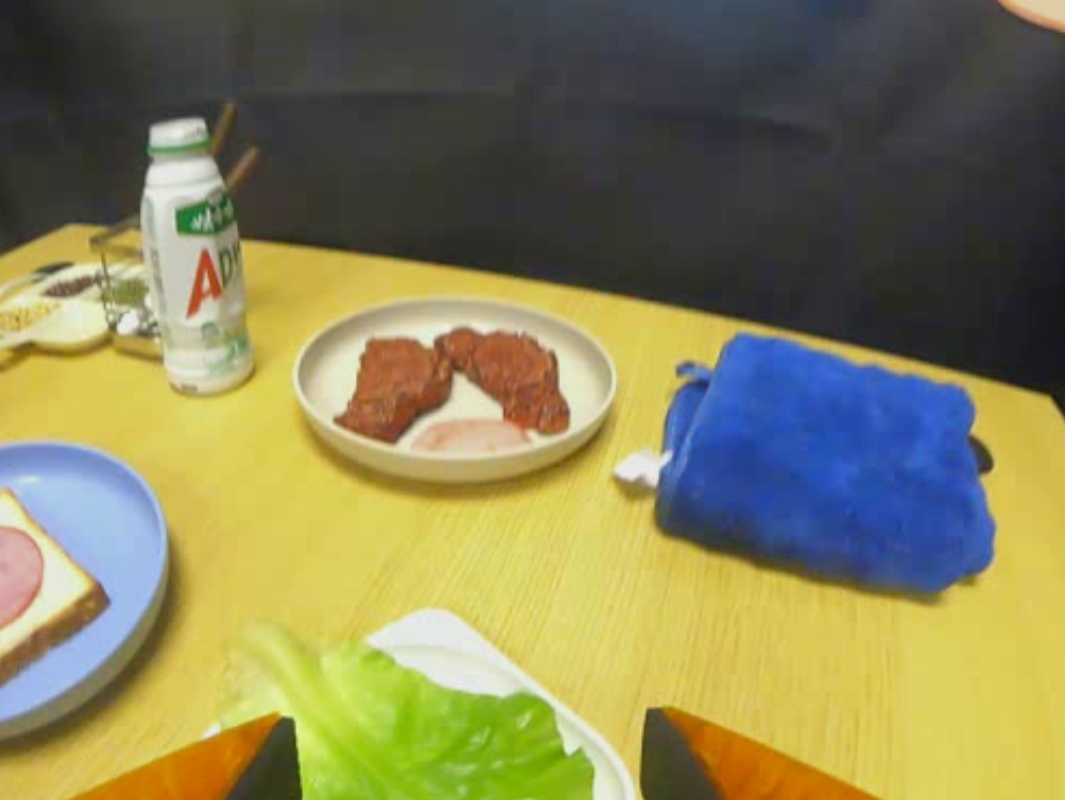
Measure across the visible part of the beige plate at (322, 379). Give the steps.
Actual size ≈ 19.8 cm
Edge pixels: (294, 390), (612, 390)
Size in the image = 612 − 294 = 318 px
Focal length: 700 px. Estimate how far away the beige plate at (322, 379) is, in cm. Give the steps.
Distance from the camera = focal length × actual size / size in the image = 700 × 19.8 / 318 = 43.6 cm
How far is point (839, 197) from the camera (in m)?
0.562
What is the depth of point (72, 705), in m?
0.209
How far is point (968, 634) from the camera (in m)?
0.262
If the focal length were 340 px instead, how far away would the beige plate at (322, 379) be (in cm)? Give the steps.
Distance from the camera = focal length × actual size / size in the image = 340 × 19.8 / 318 = 21.2 cm
